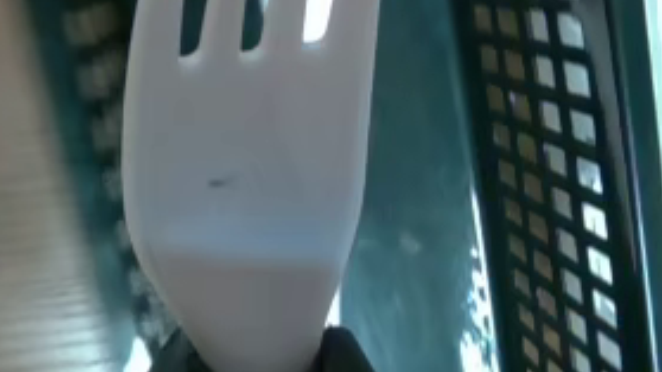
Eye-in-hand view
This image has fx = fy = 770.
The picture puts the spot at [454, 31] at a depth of 25 cm.
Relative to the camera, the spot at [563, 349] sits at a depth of 24 cm.
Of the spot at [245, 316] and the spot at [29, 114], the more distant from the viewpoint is the spot at [29, 114].
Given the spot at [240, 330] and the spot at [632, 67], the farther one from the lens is the spot at [632, 67].
